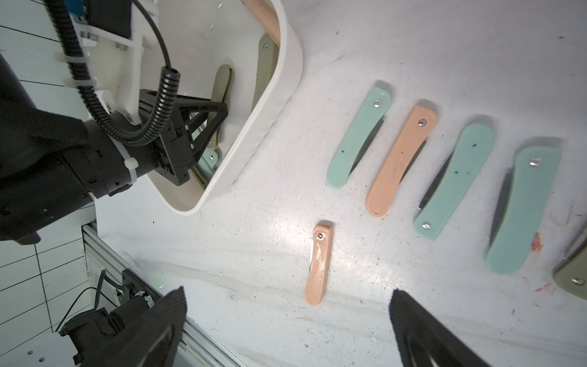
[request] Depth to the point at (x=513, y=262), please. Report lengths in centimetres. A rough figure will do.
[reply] approximately 17 cm
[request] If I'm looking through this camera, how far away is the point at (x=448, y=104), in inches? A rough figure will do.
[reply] approximately 7 in
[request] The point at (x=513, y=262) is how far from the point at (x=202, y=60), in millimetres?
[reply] approximately 372 mm
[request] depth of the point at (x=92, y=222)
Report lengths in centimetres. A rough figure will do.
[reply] approximately 56 cm
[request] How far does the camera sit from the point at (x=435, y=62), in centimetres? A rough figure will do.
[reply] approximately 18 cm
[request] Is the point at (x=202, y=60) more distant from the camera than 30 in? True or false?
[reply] false
